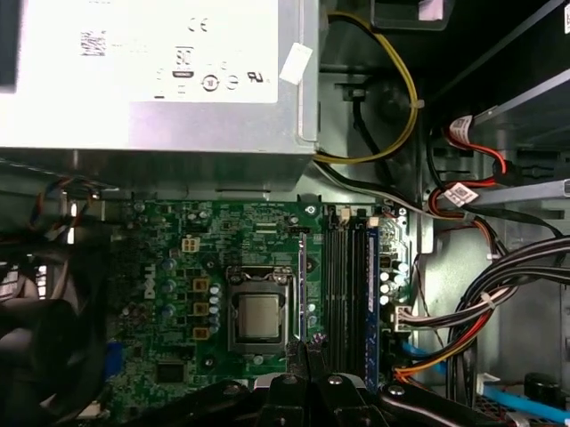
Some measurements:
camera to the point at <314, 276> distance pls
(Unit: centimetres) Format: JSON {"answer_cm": 27.6}
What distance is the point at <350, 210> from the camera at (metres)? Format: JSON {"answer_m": 0.274}
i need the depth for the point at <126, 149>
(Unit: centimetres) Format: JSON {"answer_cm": 13.2}
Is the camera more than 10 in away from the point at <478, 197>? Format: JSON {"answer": false}
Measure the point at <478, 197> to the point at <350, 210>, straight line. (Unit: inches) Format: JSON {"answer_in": 3.7}
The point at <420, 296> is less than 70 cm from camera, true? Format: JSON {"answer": true}
